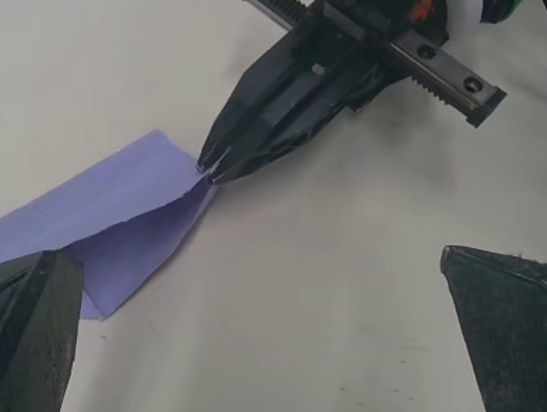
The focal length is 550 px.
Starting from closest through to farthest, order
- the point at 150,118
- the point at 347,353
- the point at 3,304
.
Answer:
the point at 3,304 < the point at 347,353 < the point at 150,118

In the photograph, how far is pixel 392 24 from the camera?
0.617 feet

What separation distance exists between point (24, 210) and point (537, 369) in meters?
0.211

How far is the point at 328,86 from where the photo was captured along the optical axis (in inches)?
7.81

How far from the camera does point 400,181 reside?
232mm

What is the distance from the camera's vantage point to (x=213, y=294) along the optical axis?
20.4 cm

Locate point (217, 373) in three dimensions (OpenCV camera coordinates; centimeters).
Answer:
(-1.9, 5.6, 18.4)

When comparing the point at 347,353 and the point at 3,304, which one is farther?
the point at 347,353

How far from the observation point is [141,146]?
0.820 feet

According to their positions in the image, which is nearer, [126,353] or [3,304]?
[3,304]

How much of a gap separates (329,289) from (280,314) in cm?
2.0

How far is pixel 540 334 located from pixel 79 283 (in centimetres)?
7.5

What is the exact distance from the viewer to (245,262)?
212 millimetres

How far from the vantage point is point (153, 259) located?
208mm

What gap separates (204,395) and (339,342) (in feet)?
0.159

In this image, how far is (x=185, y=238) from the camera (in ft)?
0.723

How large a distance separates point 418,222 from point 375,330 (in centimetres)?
5.0

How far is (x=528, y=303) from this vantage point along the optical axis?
79mm

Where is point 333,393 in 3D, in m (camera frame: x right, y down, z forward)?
(0.019, 0.060, 0.178)

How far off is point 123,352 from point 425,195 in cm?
13.1

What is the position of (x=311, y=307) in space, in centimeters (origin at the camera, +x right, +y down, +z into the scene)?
(1.3, 3.6, 19.8)

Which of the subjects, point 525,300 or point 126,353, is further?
point 126,353

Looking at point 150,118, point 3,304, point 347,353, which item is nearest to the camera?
point 3,304
